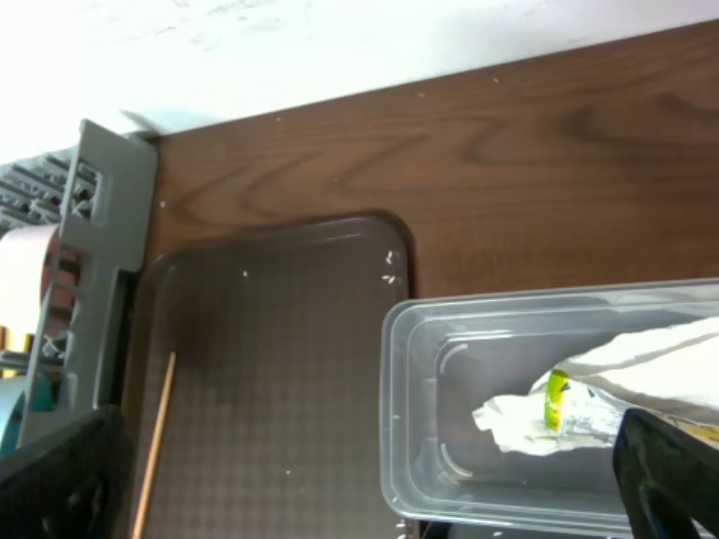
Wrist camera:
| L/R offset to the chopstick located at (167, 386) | left: 20.1 centimeters |
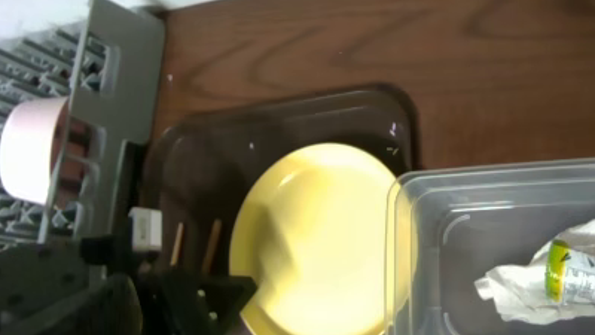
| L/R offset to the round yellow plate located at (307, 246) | left: 6.0 centimeters |
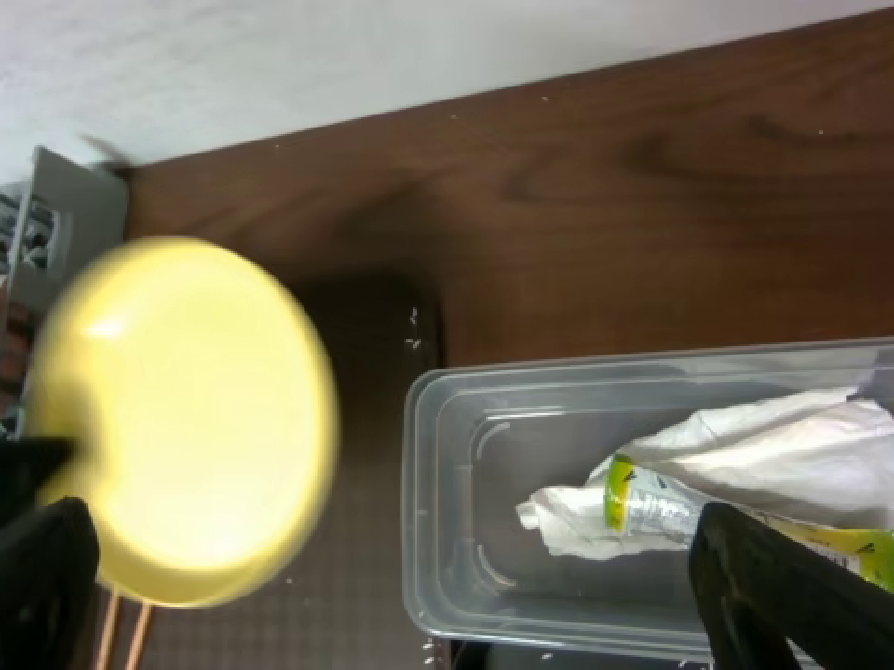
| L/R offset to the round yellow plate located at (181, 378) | left: 10.6 centimeters |
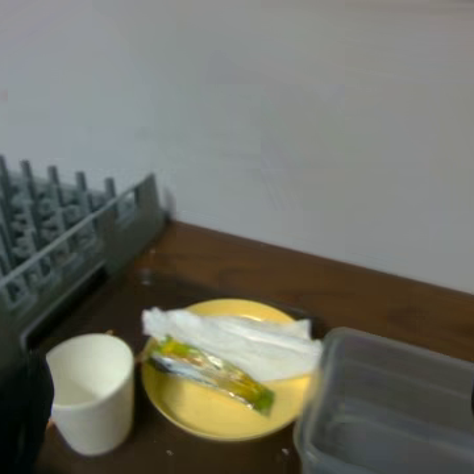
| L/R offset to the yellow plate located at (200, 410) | left: 5.7 centimeters |
